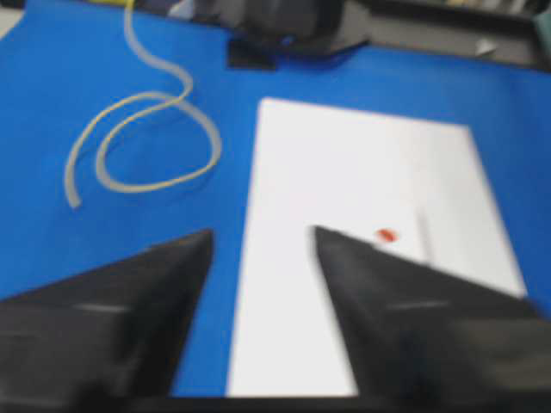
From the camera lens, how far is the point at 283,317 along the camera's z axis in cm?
39.1

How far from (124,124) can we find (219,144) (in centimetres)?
9.3

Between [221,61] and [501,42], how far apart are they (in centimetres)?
41.9

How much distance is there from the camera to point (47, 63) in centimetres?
59.8

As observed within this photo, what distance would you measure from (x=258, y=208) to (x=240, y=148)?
0.281 feet

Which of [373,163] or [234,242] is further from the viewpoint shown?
[373,163]

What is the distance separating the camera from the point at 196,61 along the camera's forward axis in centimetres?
64.4

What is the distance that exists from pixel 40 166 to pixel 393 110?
369 mm

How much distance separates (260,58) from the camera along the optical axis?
0.663m

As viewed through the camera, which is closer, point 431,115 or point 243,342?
point 243,342

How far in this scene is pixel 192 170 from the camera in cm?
49.9

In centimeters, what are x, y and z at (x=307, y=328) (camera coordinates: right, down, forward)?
(2.5, 7.9, 38.7)

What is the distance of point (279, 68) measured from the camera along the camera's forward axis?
0.657 meters

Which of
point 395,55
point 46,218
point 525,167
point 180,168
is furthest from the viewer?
point 395,55

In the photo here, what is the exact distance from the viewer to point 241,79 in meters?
0.626

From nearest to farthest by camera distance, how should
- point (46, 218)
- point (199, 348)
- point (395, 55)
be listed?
point (199, 348)
point (46, 218)
point (395, 55)

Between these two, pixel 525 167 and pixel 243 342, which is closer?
pixel 243 342

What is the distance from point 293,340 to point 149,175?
0.201 metres

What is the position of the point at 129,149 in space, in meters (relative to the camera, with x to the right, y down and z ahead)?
(-0.129, -0.060, 0.509)

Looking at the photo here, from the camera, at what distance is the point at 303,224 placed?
0.464 m

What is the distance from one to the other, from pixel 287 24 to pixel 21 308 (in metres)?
0.601

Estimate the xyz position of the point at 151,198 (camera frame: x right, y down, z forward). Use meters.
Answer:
(-0.100, -0.014, 0.466)

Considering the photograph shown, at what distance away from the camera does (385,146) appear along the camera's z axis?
56.5 cm
